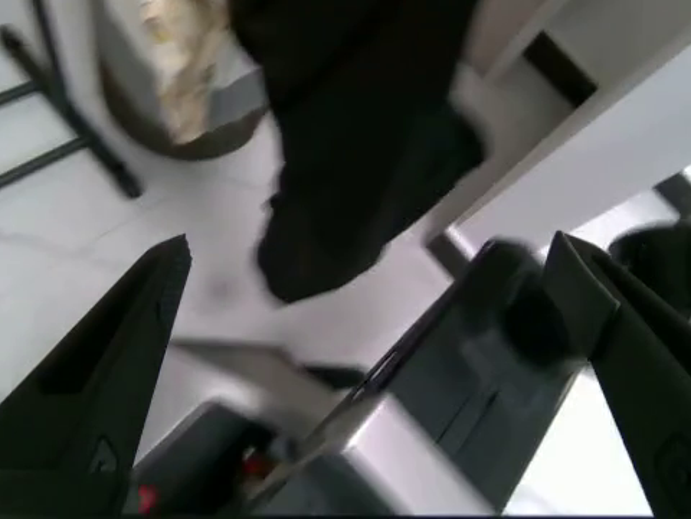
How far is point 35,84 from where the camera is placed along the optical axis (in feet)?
2.751

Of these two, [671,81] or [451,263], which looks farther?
[451,263]

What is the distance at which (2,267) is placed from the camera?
0.728 metres

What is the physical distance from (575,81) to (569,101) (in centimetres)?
5.9

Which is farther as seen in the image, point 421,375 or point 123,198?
point 123,198

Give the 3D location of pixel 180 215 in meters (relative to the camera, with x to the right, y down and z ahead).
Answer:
(-0.309, -0.082, 0.867)

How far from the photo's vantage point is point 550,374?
0.402 meters

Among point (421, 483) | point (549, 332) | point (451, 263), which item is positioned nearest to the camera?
point (421, 483)

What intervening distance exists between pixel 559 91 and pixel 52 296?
1.444 metres

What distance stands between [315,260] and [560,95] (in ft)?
4.406

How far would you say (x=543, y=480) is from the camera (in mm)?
939

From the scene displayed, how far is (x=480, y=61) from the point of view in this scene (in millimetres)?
1306

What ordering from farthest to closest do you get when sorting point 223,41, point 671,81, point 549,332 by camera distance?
point 671,81 > point 223,41 > point 549,332

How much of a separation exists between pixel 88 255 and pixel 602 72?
146.0 cm

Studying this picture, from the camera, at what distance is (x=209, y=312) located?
0.821 metres

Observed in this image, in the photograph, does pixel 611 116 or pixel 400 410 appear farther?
pixel 611 116

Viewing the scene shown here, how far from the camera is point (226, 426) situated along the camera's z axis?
1.758 feet

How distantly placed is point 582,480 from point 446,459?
2.643 ft

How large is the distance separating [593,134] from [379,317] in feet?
1.608

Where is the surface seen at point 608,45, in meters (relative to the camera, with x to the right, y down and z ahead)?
(0.755, -0.615, 1.357)

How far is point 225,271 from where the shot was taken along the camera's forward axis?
858 mm

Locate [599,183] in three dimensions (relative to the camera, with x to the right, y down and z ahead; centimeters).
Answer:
(38.5, -11.4, 71.5)

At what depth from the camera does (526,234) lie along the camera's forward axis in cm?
85.3
